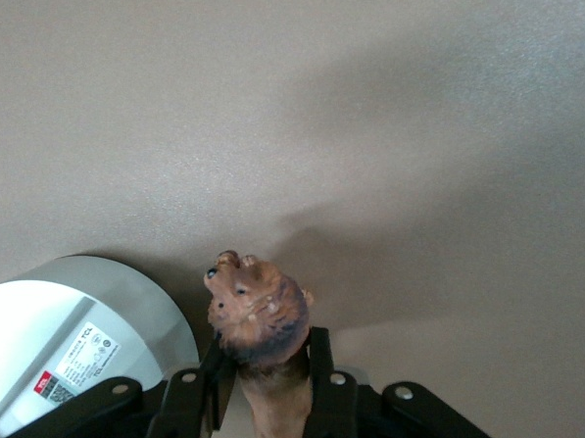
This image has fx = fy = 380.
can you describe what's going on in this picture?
a black two-fingered gripper reaches in from the bottom of the frame, with a small brown animal figurine between its fingers. to the left is a rounded white object with a printed label on it. the background is a plain greyish-beige surface with soft shadows.

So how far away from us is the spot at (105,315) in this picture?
Around 0.17 meters

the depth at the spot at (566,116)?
Around 0.16 meters

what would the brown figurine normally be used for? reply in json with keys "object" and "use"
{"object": "brown figurine", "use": "decoration or display"}

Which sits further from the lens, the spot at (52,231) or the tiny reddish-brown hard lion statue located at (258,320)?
The spot at (52,231)

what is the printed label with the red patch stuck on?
on the rounded white object

